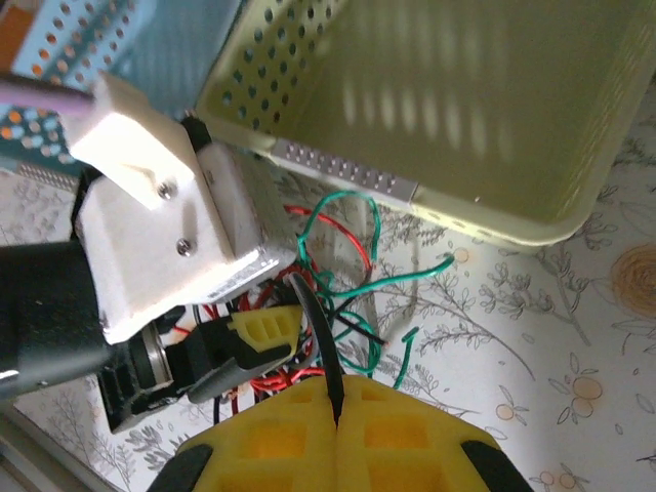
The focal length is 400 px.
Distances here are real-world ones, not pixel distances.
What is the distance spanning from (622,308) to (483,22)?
7.91 inches

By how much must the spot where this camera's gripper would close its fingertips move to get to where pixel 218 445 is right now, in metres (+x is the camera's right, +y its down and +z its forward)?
(-0.019, -0.004, -0.030)

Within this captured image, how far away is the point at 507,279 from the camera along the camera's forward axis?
0.752 ft

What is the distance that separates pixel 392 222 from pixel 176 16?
312mm

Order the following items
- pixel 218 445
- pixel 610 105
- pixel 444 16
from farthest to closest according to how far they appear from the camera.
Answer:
pixel 444 16
pixel 610 105
pixel 218 445

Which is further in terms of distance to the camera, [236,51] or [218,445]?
[236,51]

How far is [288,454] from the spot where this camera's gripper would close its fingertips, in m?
0.023

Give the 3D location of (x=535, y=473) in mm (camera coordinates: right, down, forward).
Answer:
(105, 116, 203)

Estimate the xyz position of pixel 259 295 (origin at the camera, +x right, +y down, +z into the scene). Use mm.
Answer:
(-43, 30, 244)

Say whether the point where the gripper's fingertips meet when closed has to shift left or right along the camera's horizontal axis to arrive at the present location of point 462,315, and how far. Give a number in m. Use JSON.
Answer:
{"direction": "right", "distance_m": 0.076}

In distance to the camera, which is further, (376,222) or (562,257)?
(376,222)

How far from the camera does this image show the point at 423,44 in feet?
0.924

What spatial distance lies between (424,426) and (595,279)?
0.631 ft

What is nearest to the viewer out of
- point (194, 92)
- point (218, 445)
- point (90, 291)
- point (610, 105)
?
point (218, 445)

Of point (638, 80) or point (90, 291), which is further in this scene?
point (638, 80)

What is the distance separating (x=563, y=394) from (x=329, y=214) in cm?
17.4

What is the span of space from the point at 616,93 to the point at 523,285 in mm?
117

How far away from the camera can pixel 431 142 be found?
0.264 m

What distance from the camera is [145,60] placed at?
1.287ft

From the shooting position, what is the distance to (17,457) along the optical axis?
1.086ft

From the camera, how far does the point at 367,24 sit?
0.303 meters

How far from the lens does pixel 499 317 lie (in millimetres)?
226

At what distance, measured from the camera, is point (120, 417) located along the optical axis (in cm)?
16.6

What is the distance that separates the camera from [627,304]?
0.673 ft

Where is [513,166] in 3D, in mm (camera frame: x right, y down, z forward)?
(110, -48, 241)

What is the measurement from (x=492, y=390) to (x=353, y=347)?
0.083m

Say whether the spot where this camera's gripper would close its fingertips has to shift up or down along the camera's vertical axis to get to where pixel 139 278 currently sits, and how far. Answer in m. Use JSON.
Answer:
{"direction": "up", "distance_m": 0.026}
